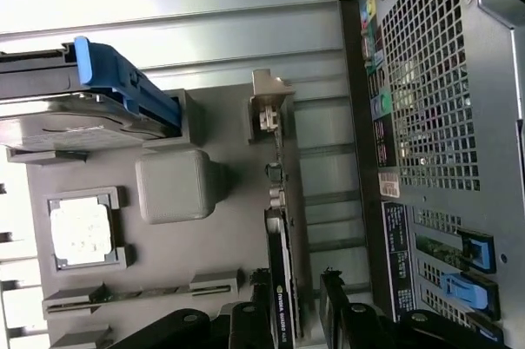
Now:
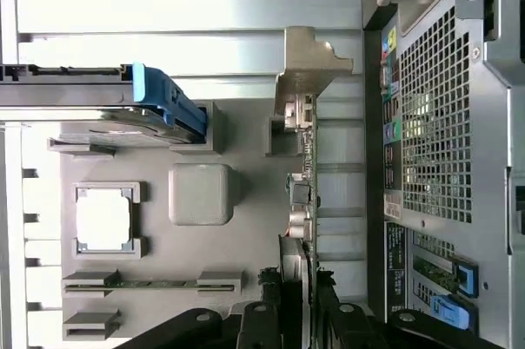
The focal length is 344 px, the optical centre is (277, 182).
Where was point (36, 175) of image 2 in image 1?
[4, 191]
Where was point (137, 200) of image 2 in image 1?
[116, 206]
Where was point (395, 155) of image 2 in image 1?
[387, 130]
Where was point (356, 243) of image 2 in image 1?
[353, 228]
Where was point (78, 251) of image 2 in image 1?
[58, 268]
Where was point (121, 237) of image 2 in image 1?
[103, 247]
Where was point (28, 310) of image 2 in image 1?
[10, 337]
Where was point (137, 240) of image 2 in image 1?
[121, 249]
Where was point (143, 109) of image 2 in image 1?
[97, 95]
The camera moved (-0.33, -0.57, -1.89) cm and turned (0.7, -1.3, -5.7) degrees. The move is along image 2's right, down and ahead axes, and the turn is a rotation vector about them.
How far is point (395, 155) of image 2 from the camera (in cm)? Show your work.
Same point in image 1: (387, 130)
Lens distortion: small
With the camera's turn undone = (387, 130) rotated by (-0.7, 1.3, 5.7) degrees = (400, 146)
Disparity in y = 146 − 155 = -9 px, too small to triangulate
Estimated depth ≈ 25.7 cm
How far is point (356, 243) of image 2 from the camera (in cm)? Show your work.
Same point in image 1: (353, 228)
Lens distortion: small
With the camera's turn undone = (353, 228) rotated by (-0.7, 1.3, 5.7) degrees = (356, 240)
Disparity in y = 240 − 243 = -3 px, too small to triangulate
Estimated depth ≈ 30.0 cm
